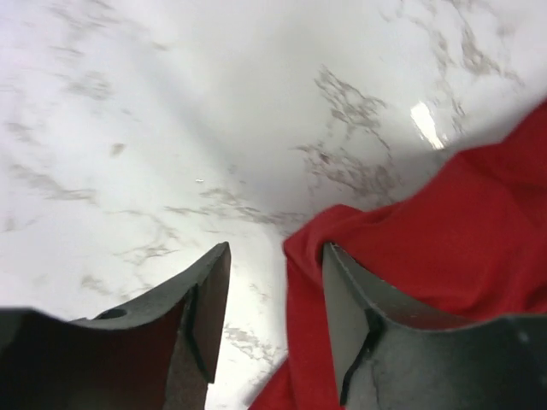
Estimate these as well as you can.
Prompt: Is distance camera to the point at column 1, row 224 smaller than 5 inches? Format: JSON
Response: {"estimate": false}

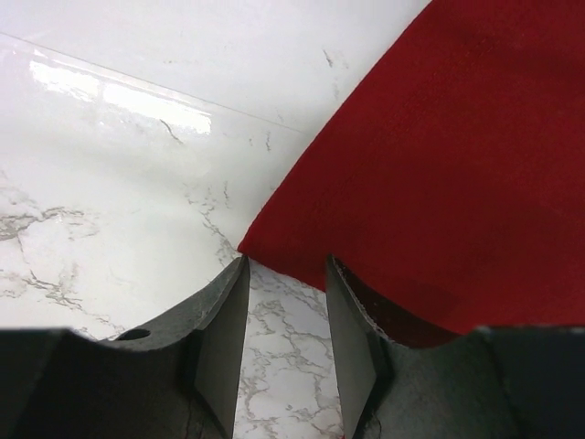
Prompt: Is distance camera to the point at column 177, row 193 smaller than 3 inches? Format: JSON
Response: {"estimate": false}

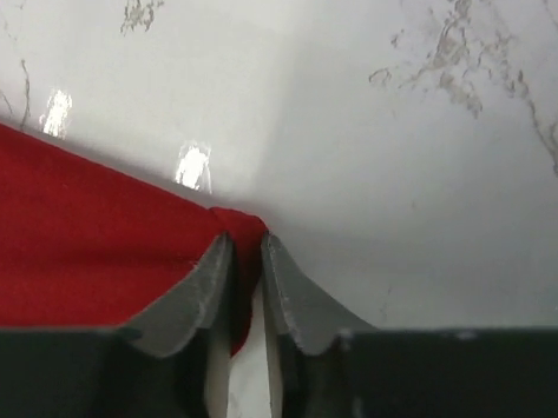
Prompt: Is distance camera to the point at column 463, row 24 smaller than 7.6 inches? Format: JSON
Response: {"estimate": true}

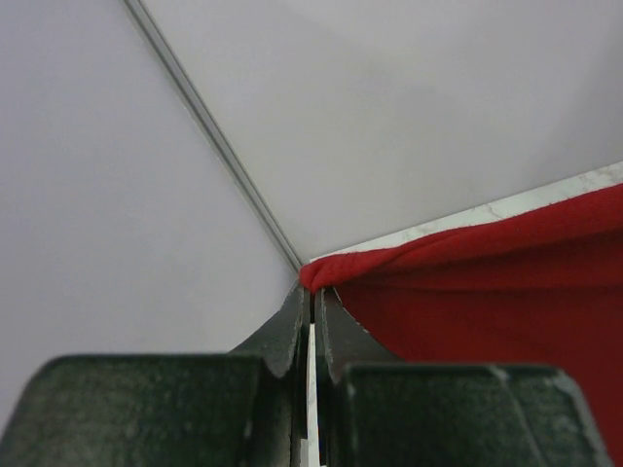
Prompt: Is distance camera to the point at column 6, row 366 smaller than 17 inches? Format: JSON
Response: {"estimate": true}

